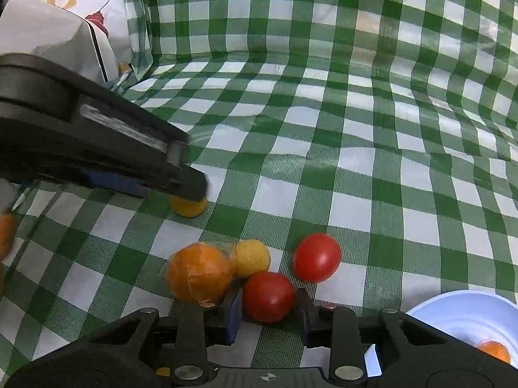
If I'm looking through this camera, how far away is the pale blue plate? Report lengths in cm.
14.2 cm.
Am I right that the red tomato at (319, 256) is wider than 6 cm?
No.
Camera distance of the orange fruit at (199, 272)? Report lengths in cm.
15.0 cm.
Say the depth of the checked cloth. Report lengths in cm.
27.5 cm.
I'm wondering how far the red tomato at (319, 256) is from the checked cloth at (395, 123). Report lengths in cm.
21.0 cm.
Along the viewing direction, how far away is the red tomato at (319, 256)? Report lengths in cm.
17.1 cm.
